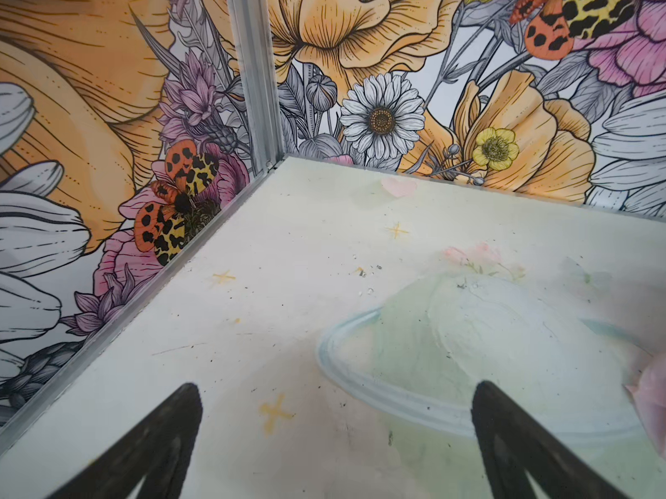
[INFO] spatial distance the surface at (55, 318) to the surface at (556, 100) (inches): 22.7
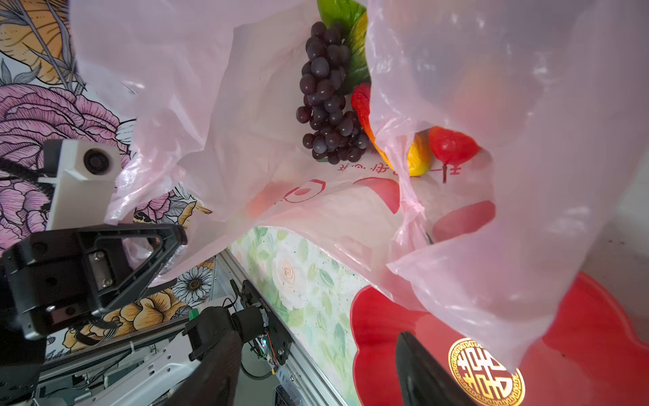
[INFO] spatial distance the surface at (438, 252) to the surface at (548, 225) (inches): 1.7
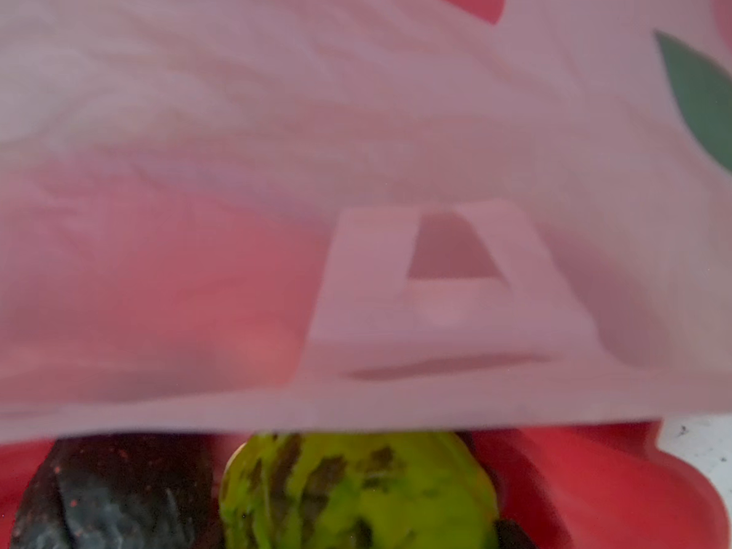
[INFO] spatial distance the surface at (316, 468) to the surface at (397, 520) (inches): 0.6
